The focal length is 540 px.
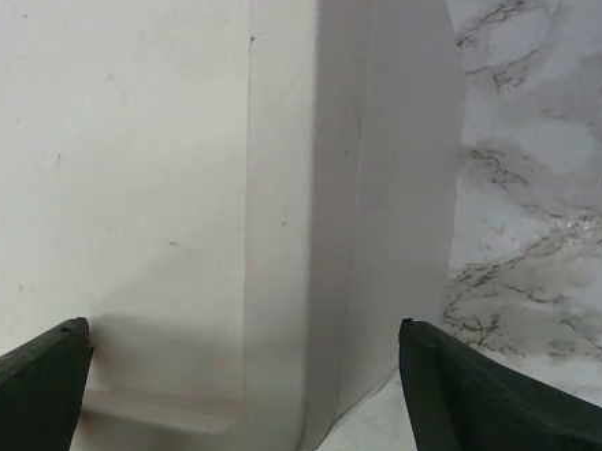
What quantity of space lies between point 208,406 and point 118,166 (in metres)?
0.07

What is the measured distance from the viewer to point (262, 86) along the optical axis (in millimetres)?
107

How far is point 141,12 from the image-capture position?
0.461 ft

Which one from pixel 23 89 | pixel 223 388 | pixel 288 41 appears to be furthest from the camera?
pixel 23 89

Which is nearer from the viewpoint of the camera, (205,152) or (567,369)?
(205,152)

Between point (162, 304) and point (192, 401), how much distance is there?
2.6 cm

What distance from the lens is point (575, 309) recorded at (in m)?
0.32

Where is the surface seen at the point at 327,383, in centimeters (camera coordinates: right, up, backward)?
(0.6, -3.5, -11.8)

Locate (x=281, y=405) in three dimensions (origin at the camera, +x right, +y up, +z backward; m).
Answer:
(-0.004, -0.038, -0.110)

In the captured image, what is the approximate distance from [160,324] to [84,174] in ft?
0.16

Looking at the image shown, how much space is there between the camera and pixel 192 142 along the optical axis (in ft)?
0.44

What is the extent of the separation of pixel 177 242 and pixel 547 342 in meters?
0.27

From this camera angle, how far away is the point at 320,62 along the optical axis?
0.341ft

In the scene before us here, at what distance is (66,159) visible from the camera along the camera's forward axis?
14.9cm

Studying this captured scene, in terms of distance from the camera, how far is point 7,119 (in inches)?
6.23

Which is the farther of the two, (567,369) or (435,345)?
(567,369)

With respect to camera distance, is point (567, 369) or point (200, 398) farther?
point (567, 369)

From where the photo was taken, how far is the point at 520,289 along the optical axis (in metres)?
0.33

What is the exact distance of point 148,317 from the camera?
0.14 metres

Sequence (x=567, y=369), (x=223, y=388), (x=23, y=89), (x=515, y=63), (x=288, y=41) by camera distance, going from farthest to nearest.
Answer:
1. (x=515, y=63)
2. (x=567, y=369)
3. (x=23, y=89)
4. (x=223, y=388)
5. (x=288, y=41)

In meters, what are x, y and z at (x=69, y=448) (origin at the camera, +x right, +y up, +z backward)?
(-0.057, -0.055, -0.125)

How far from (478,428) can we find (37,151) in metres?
0.14

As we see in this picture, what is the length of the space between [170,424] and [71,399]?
2.4 centimetres
